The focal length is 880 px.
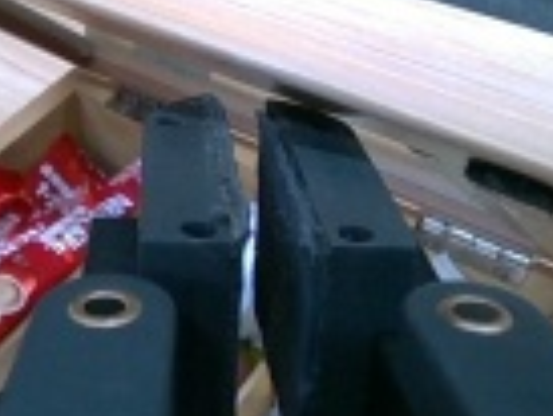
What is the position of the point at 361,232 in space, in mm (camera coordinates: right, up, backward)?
(7, -2, -79)

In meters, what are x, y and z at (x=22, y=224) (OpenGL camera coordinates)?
(-0.094, -0.006, -0.315)

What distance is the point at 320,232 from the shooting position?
0.079 meters

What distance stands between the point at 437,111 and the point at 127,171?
26.0cm

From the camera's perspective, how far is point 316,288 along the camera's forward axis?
0.254 ft

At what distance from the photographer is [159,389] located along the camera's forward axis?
63mm

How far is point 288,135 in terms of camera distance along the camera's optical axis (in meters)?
0.096

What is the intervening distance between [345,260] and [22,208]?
0.261 m

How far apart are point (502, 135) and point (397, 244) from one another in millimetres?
15

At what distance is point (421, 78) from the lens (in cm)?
8.4

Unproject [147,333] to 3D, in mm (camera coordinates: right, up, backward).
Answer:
(-10, -10, -68)

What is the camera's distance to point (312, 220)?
0.269 feet

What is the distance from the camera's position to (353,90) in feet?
0.282

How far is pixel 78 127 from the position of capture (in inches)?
14.47

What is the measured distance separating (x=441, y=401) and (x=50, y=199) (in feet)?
0.945

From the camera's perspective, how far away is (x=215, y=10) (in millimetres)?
90
